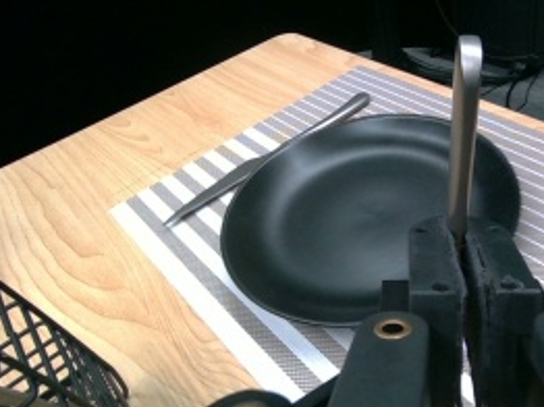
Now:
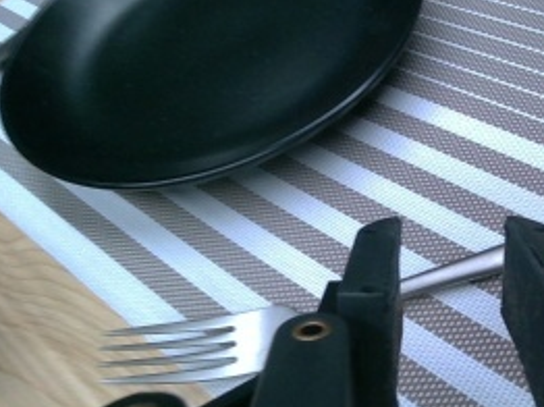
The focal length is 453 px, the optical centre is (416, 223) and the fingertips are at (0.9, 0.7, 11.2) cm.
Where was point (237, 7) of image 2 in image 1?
[381, 190]
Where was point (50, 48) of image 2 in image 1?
[253, 203]
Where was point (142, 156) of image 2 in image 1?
[312, 297]
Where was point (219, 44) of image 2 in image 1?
[367, 217]
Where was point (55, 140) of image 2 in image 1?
[252, 271]
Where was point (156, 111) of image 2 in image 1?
[321, 261]
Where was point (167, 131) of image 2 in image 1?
[327, 279]
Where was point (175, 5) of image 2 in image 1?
[338, 182]
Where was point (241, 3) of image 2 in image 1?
[384, 187]
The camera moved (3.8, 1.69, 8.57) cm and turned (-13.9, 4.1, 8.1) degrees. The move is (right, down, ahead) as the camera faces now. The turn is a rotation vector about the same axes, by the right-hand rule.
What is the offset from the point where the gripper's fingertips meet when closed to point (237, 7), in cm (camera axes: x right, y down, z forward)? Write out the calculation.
Same point in image 1: (381, 190)
Lens distortion: small
Corrected for the turn = (381, 190) rotated by (13.9, -4.1, -8.1) degrees = (333, 83)
Shift in x = 333 - 237 = 96 px
Pixels from centre = 333 - 416 = -83 px
Depth = (focal length × move right - pixels from centre × move ahead) / shift = (453 × 3.8 - (-83) × 8.57) / 96 = (1721.4 - (-711.31)) / 96 = 2432.71 / 96 = 25.3 cm
Right of the camera ≈ -10.1 cm
Down from the camera ≈ -12.2 cm
From the fingertips = (right, down, depth) - fingertips = (-10.1, -12.2, 25.3) - (0.9, 0.7, 11.2) = (-11.0, -12.9, 14.1) cm
Between the fingers? no
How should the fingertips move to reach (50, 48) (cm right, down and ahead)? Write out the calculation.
Same point in image 1: (253, 203)
Lens distortion: small
Corrected for the turn = (253, 203) rotated by (13.9, -4.1, -8.1) degrees = (199, 115)
Shift in x = 199 - 50 = 149 px
Pixels from centre = 199 - 416 = -217 px
Depth = (focal length × move right - pixels from centre × move ahead) / shift = (453 × 3.8 - (-217) × 8.57) / 149 = (1721.4 - (-1859.69)) / 149 = 3581.09 / 149 = 24.0 cm
Right of the camera ≈ -19.6 cm
Down from the camera ≈ -9.4 cm
From the fingertips = (right, down, depth) - fingertips = (-19.6, -9.4, 24.0) - (0.9, 0.7, 11.2) = (-20.5, -10.1, 12.8) cm
Between the fingers? no
